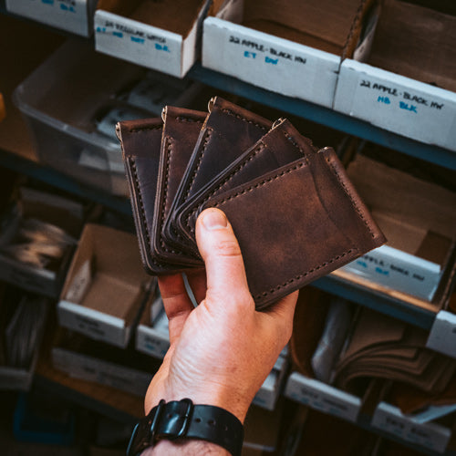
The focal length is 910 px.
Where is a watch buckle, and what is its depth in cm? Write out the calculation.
Position in the image: (185, 418)
Opposite edges: (181, 436), (189, 399)
Size in pixels = sqrt((189 - 181)^2 + (436 - 399)^2) = 38 px
Physical size ≈ 3.0 cm
Depth = focal length * physical size / size in pixels = 910 * 3.0 / 38 = 71.8 cm
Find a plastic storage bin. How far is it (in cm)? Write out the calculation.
Position in the image: (88, 111)
Opposite edges: (36, 142), (156, 73)
Size in pixels = sqrt((156 - 36)^2 + (142 - 73)^2) = 138 px
Physical size ≈ 16.4 cm
Depth = focal length * physical size / size in pixels = 910 * 16.4 / 138 = 108.1 cm
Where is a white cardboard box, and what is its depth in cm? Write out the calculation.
Position in the image: (104, 285)
Opposite edges: (98, 339), (110, 228)
Size in pixels = sqrt((110 - 98)^2 + (339 - 228)^2) = 112 px
Physical size ≈ 14.9 cm
Depth = focal length * physical size / size in pixels = 910 * 14.9 / 112 = 121.1 cm
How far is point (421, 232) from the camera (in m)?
1.04
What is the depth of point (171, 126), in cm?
79.6
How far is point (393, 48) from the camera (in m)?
0.99
